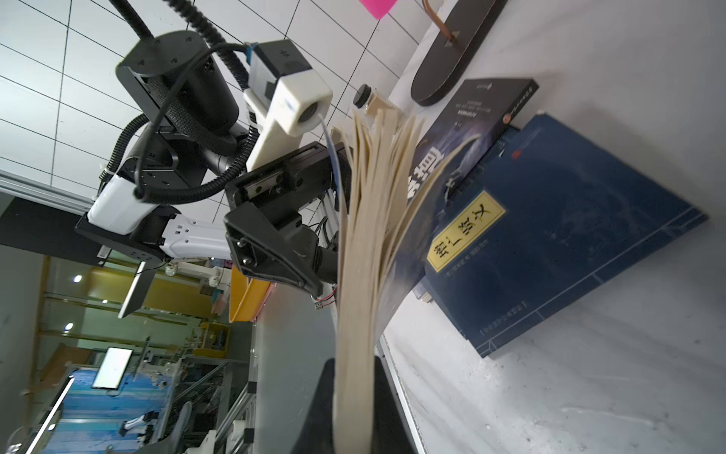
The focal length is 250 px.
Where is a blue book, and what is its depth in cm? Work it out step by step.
Location: (556, 216)
Edge pixels: (498, 141), (590, 290)
Size in pixels = sqrt((590 - 498)^2 + (290 - 141)^2) = 175 px
Physical size ≈ 15.8 cm
Depth = focal length * physical size / size in pixels = 250 * 15.8 / 175 = 22.6 cm
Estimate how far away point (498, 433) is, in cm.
22.3
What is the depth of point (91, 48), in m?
0.49
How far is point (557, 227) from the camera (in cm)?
21.1
